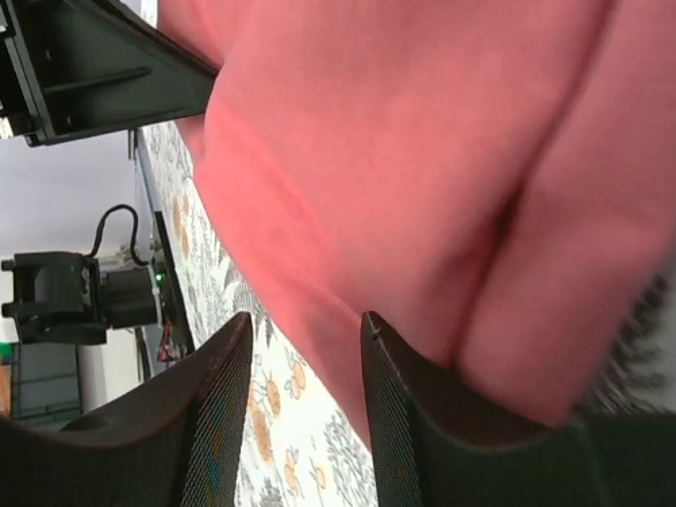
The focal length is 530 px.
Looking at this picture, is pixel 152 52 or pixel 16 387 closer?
pixel 152 52

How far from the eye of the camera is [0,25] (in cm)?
22.0

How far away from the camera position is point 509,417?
78 millimetres

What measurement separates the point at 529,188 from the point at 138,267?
1.760 feet

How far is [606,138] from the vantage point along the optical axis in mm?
75

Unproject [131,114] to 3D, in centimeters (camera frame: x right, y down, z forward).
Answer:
(-9.7, -6.6, 24.5)

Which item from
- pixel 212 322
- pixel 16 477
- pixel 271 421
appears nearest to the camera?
pixel 16 477

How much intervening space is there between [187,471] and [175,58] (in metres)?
0.209

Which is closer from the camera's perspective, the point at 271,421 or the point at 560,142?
the point at 560,142

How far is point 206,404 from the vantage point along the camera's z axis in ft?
0.274

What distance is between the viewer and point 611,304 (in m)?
0.084

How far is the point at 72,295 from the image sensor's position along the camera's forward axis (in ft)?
1.562

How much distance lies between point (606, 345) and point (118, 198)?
32.58 inches

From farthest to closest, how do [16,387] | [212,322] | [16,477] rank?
[16,387], [212,322], [16,477]

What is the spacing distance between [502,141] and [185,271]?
0.411 meters

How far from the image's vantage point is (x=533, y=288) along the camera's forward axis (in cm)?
8.9

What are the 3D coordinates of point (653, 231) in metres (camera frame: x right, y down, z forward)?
(0.045, -0.003, 0.077)

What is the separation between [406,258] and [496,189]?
0.025 m

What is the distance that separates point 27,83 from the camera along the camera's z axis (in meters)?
0.228

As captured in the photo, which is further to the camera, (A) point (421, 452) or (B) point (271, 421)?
(B) point (271, 421)

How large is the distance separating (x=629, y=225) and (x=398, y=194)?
4.6 centimetres

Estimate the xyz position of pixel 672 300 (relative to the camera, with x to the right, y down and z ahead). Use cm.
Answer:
(5.1, 0.7, 8.3)

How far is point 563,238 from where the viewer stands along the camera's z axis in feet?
0.275
